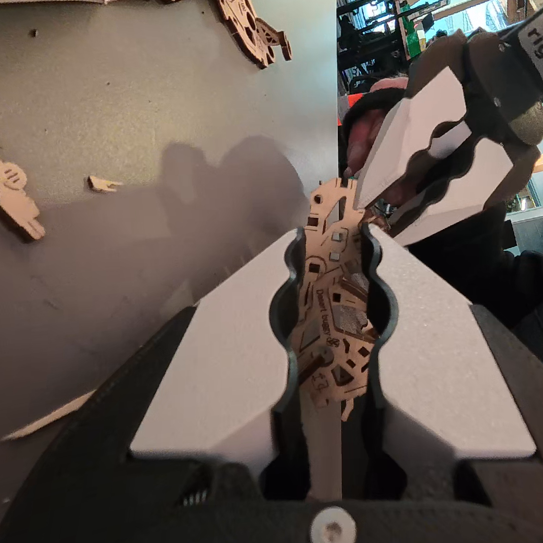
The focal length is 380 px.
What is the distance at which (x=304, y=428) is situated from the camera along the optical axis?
192mm

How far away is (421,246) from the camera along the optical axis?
0.38 metres

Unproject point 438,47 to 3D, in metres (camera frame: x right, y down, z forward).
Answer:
(0.089, -0.118, 0.185)

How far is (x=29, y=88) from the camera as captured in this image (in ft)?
0.34

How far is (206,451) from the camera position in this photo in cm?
6.6

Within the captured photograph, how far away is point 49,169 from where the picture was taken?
10.2 cm

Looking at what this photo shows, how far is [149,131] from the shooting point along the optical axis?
0.14 metres

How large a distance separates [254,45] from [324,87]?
0.17 meters

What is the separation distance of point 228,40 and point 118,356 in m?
0.17

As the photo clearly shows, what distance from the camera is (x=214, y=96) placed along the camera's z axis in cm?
17.8

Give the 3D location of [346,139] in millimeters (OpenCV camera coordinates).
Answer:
(49, -81, 226)

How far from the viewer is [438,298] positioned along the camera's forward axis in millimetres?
90

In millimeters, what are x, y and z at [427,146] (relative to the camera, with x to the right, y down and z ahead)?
(76, -60, 169)

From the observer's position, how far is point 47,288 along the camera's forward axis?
96mm

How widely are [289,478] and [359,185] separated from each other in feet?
0.43
